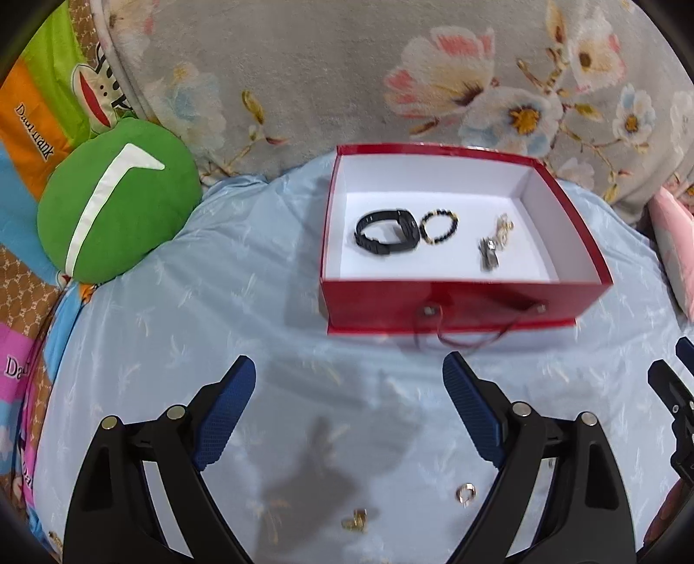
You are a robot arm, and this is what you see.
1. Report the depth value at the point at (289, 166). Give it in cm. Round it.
47 cm
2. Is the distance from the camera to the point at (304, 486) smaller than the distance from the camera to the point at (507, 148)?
yes
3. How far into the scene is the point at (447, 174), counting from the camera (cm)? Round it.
37 cm
